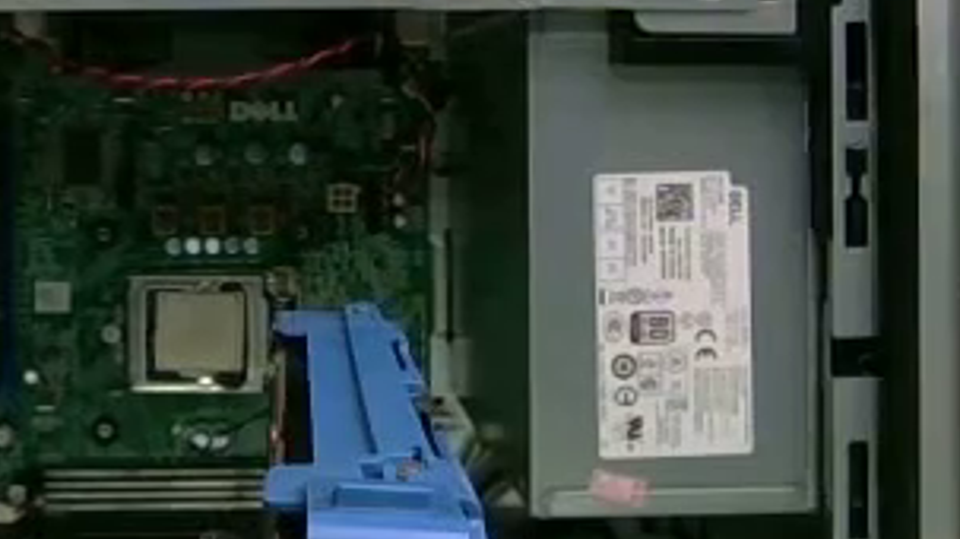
[request] Give me the longest visible dimension of the white sticker at column 670, row 233. Measure in centimetres.
[reply] I'd put the white sticker at column 670, row 233 at 7.7 cm.
[request] How wide should I open the fingers to get around the white sticker at column 670, row 233 in centimetres?
[reply] Looks like 4.2 cm.
[request] Range to the motherboard in centimetres?
[reply] About 47.3 cm from the camera.
